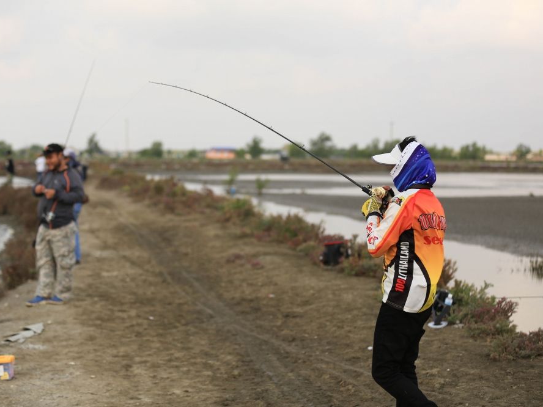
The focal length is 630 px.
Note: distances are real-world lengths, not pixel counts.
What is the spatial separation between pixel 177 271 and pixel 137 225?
7.20 meters

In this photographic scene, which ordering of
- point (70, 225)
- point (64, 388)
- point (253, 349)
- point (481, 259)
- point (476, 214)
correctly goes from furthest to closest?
point (476, 214) → point (481, 259) → point (70, 225) → point (253, 349) → point (64, 388)

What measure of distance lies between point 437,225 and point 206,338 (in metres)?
4.68

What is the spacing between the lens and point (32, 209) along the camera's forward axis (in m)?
24.4

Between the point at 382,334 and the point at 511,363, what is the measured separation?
266 cm

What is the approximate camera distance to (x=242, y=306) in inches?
385

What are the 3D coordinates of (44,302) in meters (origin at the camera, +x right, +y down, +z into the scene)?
(-3.27, 1.43, 9.12)

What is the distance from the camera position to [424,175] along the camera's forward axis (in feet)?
13.7

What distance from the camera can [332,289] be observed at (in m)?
9.95

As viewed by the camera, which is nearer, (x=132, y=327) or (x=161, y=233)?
(x=132, y=327)

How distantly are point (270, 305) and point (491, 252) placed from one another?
5940mm

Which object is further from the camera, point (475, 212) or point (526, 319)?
point (475, 212)

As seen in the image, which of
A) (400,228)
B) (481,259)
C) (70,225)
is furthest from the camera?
(481,259)

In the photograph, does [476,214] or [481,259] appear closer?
[481,259]

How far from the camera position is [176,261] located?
1373 cm

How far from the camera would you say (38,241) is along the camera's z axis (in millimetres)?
8853

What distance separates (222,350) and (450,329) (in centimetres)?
271

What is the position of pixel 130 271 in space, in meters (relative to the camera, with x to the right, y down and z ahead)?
(-2.77, 1.34, 12.42)

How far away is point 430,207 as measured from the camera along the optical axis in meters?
4.09

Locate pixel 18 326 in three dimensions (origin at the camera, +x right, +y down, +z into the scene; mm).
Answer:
(-3245, 1581, 8103)

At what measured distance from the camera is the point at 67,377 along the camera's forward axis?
248 inches

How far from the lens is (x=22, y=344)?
7352mm

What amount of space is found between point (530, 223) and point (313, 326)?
35.7 ft
